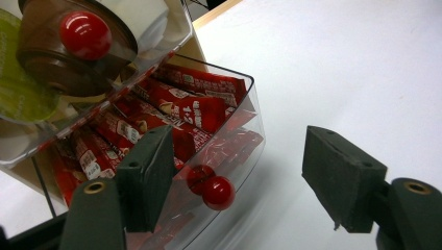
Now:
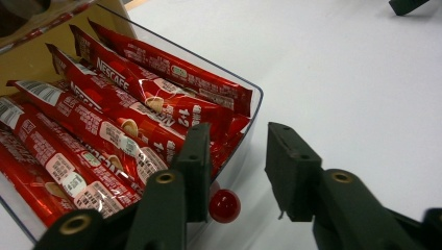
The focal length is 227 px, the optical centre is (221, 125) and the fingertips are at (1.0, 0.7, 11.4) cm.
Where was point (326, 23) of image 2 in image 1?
[413, 41]
